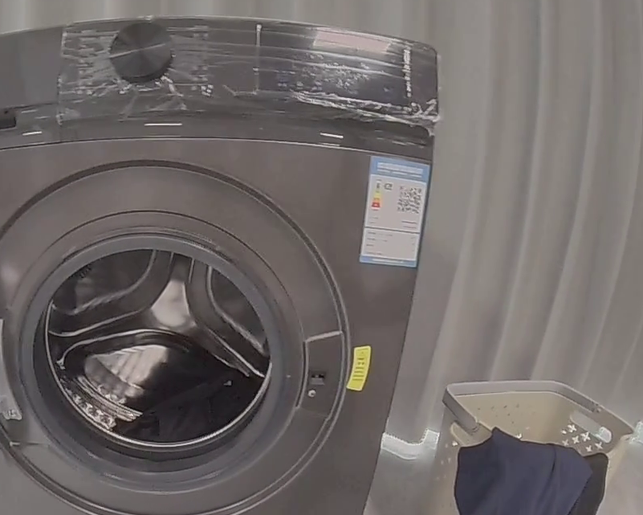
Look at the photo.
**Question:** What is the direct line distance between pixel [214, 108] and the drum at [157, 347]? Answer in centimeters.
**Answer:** approximately 47.9 centimetres

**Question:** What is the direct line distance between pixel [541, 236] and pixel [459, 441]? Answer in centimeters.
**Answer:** approximately 74.7 centimetres

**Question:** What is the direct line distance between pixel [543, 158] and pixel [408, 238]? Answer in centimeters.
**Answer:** approximately 86.7 centimetres

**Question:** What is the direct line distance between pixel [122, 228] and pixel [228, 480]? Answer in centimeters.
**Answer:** approximately 33.4 centimetres

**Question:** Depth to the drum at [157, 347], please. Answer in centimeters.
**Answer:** approximately 71.3 centimetres

